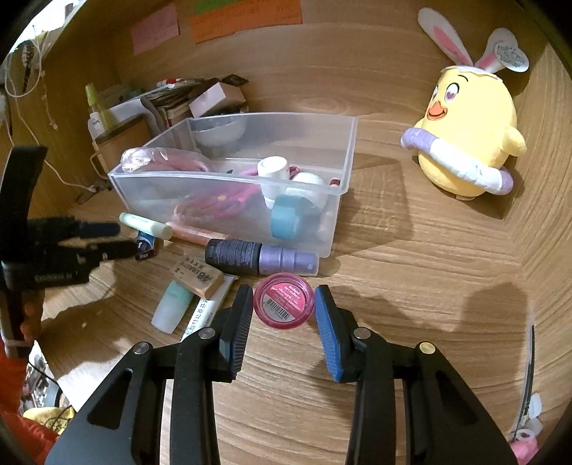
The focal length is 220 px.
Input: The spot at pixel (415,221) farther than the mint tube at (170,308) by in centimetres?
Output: about 5.3cm
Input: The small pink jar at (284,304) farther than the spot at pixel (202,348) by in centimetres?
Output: about 5.3cm
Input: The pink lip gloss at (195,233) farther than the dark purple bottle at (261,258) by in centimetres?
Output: about 3.9cm
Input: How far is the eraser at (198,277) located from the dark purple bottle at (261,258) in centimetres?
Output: about 4.9cm
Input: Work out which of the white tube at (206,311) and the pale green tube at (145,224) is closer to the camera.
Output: the white tube
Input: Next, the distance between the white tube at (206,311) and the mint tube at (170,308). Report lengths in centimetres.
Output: about 3.2cm
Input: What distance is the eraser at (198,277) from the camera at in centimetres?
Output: about 15.3cm
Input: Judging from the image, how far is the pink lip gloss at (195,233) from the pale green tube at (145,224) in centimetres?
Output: about 6.0cm
